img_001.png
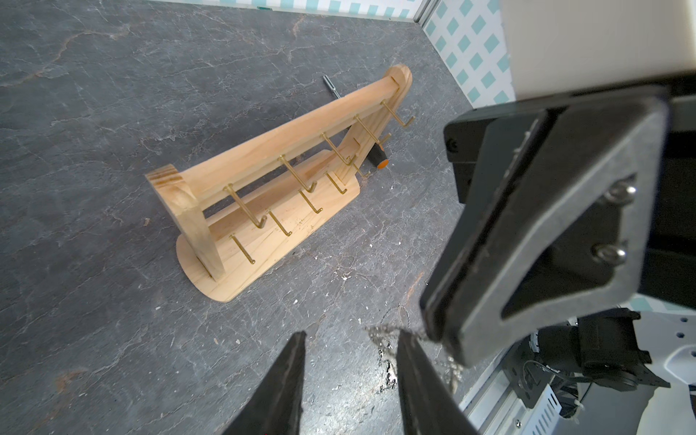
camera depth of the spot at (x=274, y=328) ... 280 millimetres
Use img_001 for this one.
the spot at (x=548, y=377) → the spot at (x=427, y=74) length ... 633 millimetres
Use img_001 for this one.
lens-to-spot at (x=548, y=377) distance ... 394 millimetres
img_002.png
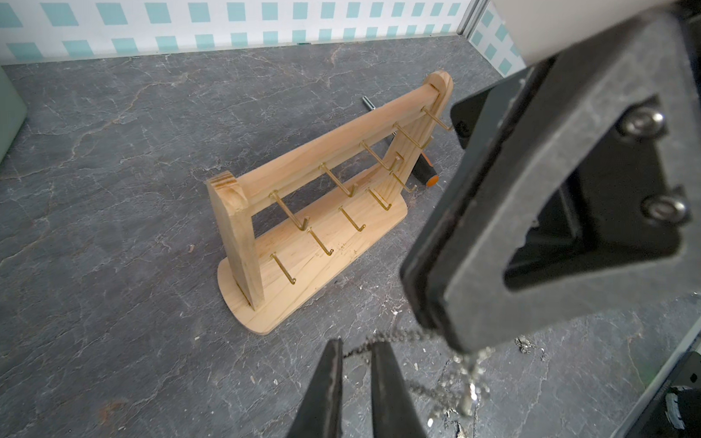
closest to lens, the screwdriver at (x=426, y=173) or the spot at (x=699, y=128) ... the spot at (x=699, y=128)
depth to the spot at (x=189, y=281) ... 310 millimetres
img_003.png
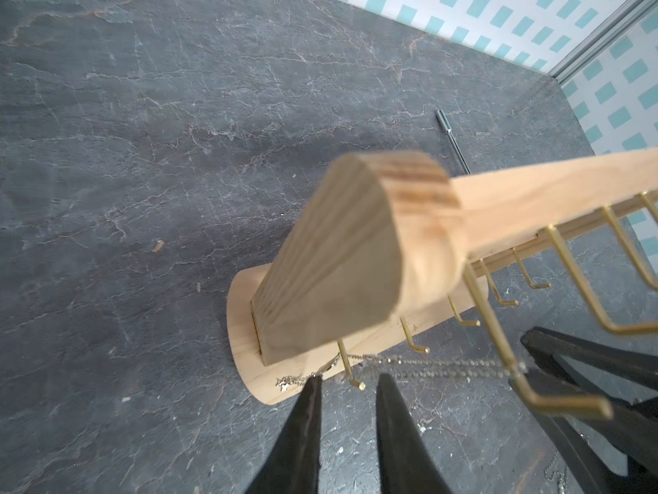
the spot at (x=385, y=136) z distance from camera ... 318 millimetres
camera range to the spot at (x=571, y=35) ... 521 millimetres
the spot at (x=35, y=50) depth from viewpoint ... 220 millimetres
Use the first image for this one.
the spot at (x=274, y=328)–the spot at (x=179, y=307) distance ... 100 millimetres
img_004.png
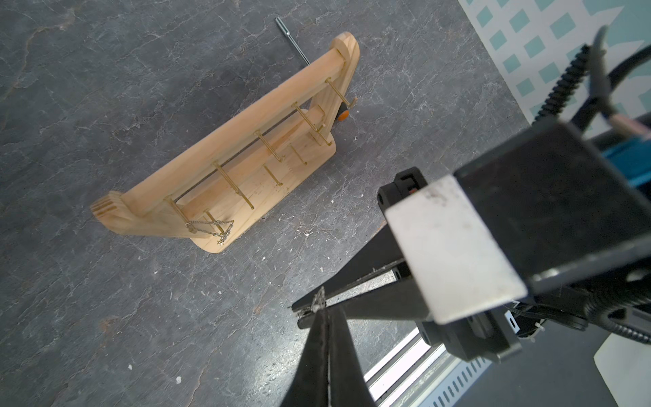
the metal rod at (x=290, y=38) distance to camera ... 394 millimetres
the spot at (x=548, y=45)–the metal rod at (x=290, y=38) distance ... 520 millimetres
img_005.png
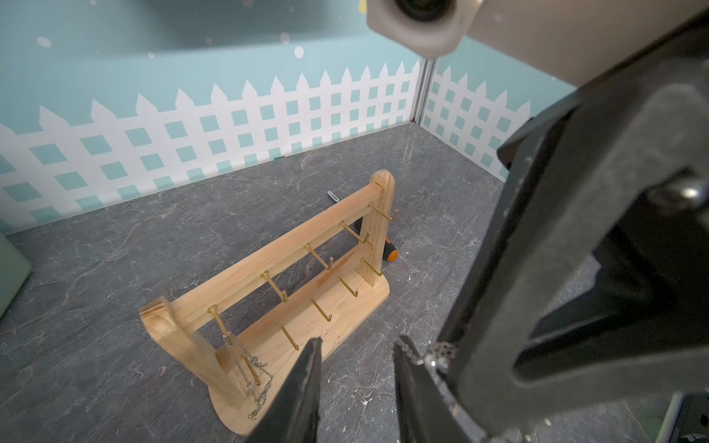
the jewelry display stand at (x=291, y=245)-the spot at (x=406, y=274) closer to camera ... the jewelry display stand at (x=291, y=245)
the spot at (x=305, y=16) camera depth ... 504 millimetres
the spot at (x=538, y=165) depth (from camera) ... 72 millimetres
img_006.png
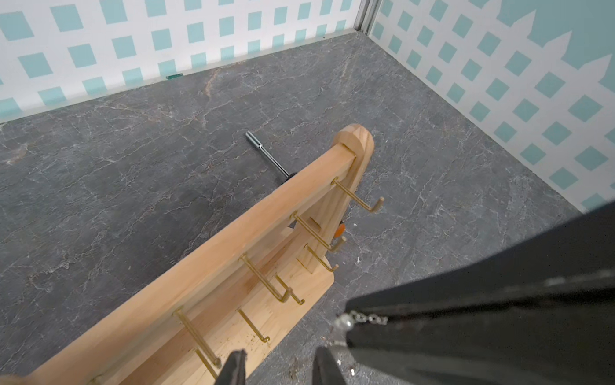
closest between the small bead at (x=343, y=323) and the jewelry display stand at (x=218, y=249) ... the small bead
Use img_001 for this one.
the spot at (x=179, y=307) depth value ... 253 millimetres
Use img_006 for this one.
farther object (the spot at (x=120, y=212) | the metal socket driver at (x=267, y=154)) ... the metal socket driver at (x=267, y=154)
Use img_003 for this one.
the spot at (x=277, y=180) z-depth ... 252 millimetres
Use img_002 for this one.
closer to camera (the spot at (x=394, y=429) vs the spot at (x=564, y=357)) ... the spot at (x=394, y=429)
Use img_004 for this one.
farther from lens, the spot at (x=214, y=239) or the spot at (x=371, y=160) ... the spot at (x=371, y=160)
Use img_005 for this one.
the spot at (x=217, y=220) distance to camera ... 451 millimetres
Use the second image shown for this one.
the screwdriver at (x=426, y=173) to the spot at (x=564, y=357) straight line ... 277 millimetres
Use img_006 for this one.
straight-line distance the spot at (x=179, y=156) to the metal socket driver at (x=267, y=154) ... 124 millimetres
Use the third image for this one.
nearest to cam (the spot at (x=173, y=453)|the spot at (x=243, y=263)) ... the spot at (x=173, y=453)
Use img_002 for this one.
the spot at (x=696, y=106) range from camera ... 61 millimetres
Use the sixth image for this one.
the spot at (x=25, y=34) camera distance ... 357 millimetres
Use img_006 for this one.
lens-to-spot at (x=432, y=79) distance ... 697 millimetres
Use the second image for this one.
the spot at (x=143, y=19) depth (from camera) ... 439 millimetres
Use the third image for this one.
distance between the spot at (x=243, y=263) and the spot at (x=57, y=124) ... 158 millimetres
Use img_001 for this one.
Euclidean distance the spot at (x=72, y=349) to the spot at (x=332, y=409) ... 250 millimetres
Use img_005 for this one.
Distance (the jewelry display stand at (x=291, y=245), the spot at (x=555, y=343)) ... 175 millimetres
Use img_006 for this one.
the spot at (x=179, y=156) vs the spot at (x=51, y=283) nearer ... the spot at (x=51, y=283)
